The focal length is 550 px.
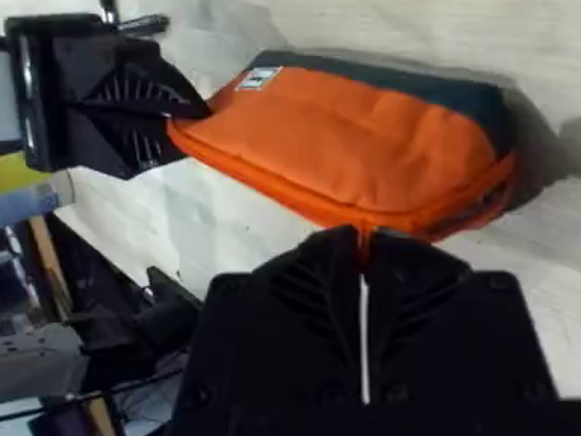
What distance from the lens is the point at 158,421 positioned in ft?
9.624

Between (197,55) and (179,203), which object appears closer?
(197,55)

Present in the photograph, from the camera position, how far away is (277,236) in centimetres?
49.5

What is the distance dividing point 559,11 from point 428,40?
2.93 inches

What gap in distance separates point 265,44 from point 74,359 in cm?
39.8

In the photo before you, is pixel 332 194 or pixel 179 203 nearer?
pixel 332 194

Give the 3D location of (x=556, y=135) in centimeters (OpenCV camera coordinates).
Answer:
(12.6, -3.9, 24.8)

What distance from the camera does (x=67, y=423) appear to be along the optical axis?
2.376 metres

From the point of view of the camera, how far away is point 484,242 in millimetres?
308

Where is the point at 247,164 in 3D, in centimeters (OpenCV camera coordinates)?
(-2.1, -2.7, 28.4)

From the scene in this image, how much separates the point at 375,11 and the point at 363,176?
0.127m

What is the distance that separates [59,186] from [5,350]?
429 mm

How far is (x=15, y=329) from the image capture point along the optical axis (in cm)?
217.1

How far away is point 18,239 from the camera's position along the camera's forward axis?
1.843m

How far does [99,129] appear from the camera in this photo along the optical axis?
14.77 inches

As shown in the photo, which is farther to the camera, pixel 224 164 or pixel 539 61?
pixel 224 164

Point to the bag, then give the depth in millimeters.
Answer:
[353, 140], 255 millimeters

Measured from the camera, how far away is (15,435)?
8.211 feet
